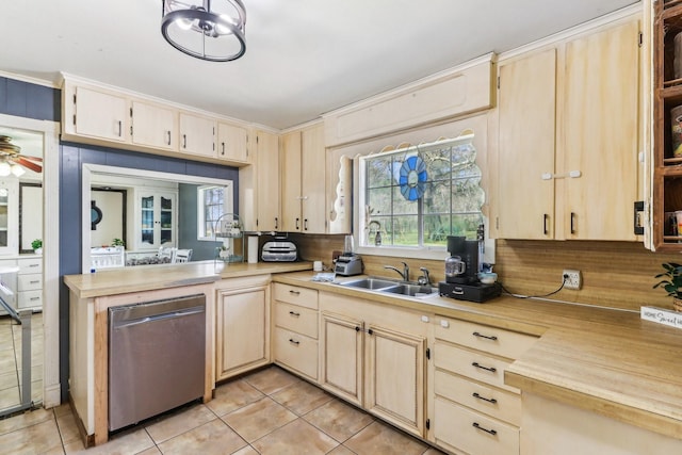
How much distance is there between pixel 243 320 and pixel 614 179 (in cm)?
272

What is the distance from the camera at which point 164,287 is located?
90.3 inches

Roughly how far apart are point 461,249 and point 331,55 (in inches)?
58.2

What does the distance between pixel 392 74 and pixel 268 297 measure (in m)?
2.13

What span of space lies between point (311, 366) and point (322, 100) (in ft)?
7.26

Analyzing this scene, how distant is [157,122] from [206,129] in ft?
1.38

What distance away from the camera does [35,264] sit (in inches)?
187

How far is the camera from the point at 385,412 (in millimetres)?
2184

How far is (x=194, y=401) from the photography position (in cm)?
251

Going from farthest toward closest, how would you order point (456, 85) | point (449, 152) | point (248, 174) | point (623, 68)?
point (248, 174)
point (449, 152)
point (456, 85)
point (623, 68)

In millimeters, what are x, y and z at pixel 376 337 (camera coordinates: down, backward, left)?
(741, -2244, -241)

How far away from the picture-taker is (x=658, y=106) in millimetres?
1177

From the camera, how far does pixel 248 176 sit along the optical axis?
347 cm

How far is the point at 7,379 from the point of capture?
2814mm

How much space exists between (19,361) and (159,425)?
2.08 meters

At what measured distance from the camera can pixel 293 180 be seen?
11.5 feet

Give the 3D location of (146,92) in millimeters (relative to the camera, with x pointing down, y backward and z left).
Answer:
(-1067, -2619, 1533)

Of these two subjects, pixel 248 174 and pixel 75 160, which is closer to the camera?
pixel 75 160

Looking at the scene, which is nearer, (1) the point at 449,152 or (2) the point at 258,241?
(1) the point at 449,152

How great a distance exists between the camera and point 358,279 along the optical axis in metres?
2.82

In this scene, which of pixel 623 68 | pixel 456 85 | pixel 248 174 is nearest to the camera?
pixel 623 68

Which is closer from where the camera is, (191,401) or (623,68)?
(623,68)

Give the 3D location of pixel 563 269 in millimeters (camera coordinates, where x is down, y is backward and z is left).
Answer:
(250, -1999, -1337)
